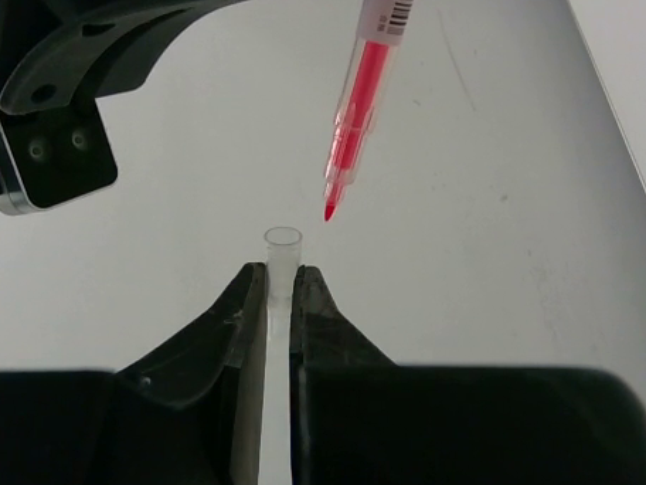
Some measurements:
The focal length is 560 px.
> Quick one: depth of the cap seen at (282, 243)? Tell me briefly.
Looks like 5.5 inches.
> Quick one: depth of the point at (252, 151)? Tell me briefly.
Looks like 31.8 inches.
> Quick one: depth of the point at (645, 13)? Tell me briefly.
Looks like 20.6 inches.
> Quick one: depth of the point at (502, 332)? Tell me briefly.
Looks like 26.8 inches.
> Quick one: depth of the point at (218, 475)? Tell me briefly.
Looks like 2.7 inches.
> Quick one: depth of the point at (106, 214)? Tell me briefly.
Looks like 32.8 inches.
